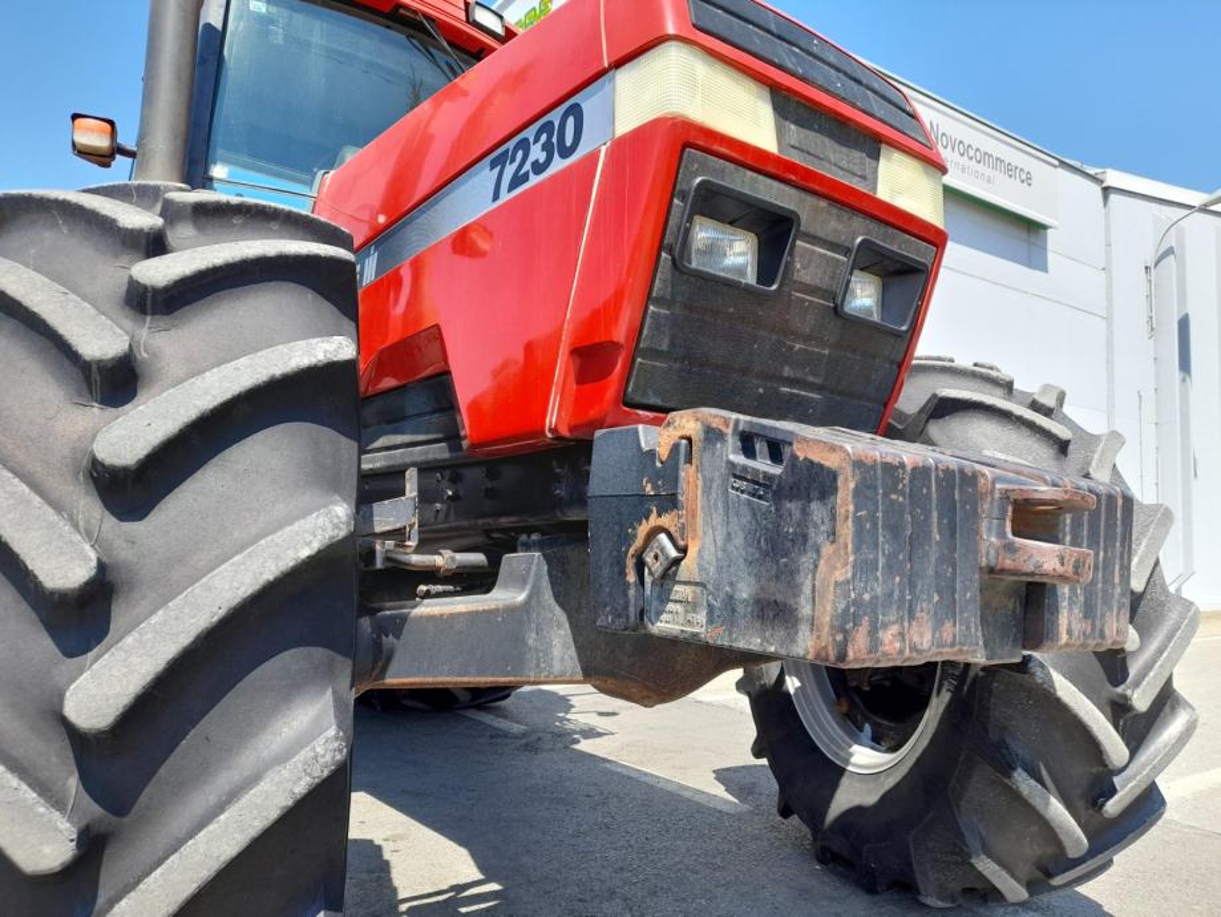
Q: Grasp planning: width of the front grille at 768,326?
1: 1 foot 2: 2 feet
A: 2: 2 feet
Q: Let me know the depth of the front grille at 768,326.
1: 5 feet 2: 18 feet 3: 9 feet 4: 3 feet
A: 3: 9 feet
